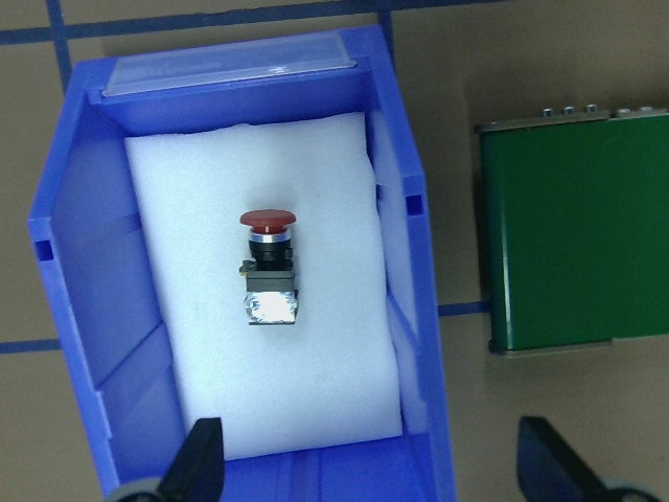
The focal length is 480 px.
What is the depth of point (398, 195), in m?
0.259
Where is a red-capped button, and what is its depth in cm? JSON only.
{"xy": [263, 220], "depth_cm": 31.8}
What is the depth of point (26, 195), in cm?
37.2
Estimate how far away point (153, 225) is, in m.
0.349
